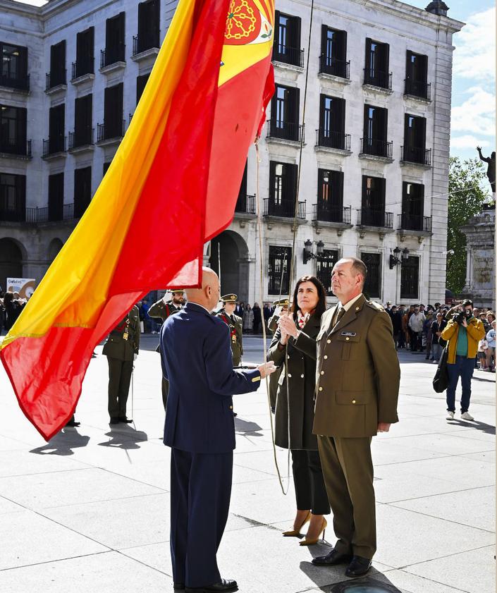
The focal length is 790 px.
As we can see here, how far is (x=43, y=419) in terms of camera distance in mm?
4137

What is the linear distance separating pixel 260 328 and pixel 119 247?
31.1m

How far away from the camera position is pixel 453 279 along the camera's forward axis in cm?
6900

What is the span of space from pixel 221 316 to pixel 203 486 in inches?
257

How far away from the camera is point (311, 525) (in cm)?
571

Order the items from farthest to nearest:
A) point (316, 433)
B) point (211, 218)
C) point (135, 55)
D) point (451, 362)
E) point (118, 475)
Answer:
point (135, 55)
point (451, 362)
point (118, 475)
point (316, 433)
point (211, 218)

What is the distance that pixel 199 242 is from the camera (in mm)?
4254

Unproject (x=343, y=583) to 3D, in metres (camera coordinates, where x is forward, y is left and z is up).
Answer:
(4.91, -0.59, -1.78)

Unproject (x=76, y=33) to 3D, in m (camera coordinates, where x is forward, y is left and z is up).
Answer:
(40.47, 8.79, 13.43)

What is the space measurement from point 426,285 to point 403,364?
19000 millimetres

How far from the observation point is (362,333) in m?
5.24

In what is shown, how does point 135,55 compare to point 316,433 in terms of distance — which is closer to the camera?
point 316,433

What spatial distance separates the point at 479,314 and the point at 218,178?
709 inches

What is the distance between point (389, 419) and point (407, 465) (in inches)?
134

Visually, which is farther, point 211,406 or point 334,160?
point 334,160

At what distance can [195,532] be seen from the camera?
460 cm

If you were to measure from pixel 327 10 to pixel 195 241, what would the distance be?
35.5 meters

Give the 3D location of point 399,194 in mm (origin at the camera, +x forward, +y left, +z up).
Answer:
(40156, -7647, 5182)

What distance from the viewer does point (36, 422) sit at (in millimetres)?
4090

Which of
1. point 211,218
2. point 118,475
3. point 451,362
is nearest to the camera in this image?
point 211,218

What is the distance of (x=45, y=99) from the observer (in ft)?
140

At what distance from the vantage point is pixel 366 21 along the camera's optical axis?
38.5 metres

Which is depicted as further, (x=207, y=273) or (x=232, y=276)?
(x=232, y=276)
